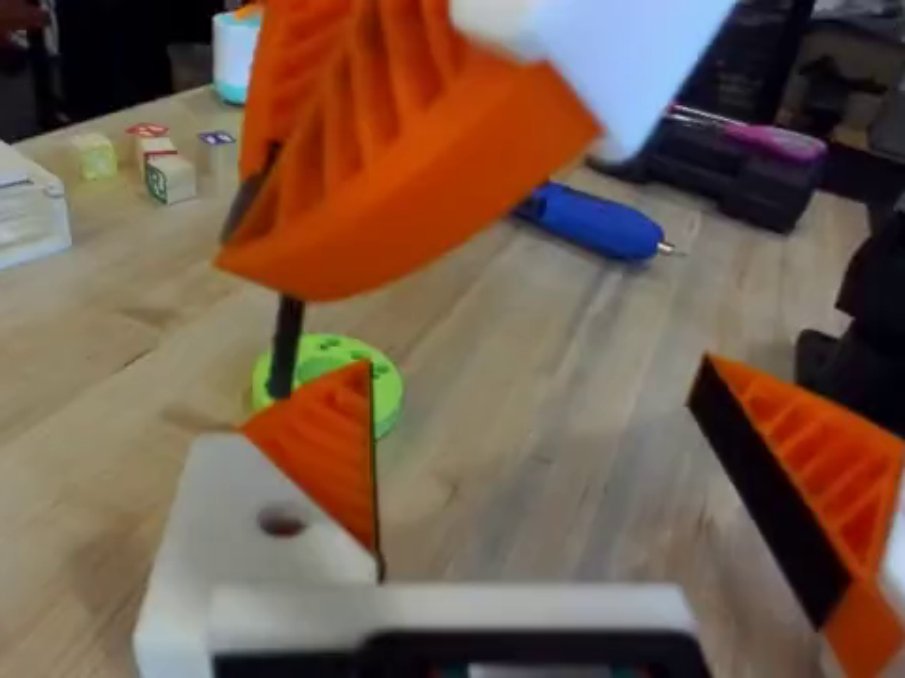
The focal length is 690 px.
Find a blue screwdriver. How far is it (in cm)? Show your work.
Position in the image: (600, 225)
Endpoints: (588, 249), (607, 200)
Apparent size = sqrt((607 - 588)^2 + (249 - 200)^2) = 53 px
True size ≈ 4.5 cm
Depth = focal length * true size / apparent size = 690 * 4.5 / 53 = 58.6 cm
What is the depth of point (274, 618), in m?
0.09
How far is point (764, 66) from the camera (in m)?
1.52
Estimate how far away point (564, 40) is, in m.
0.07
